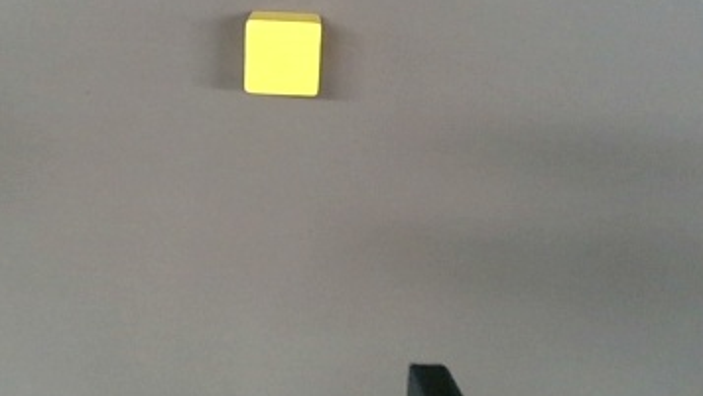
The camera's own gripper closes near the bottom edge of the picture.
Prompt: displacement to the yellow block, fingertip origin, gripper axes
Report lengths in cm. Use signs: + is right and up and forward.
Response: [+4, +6, +36]

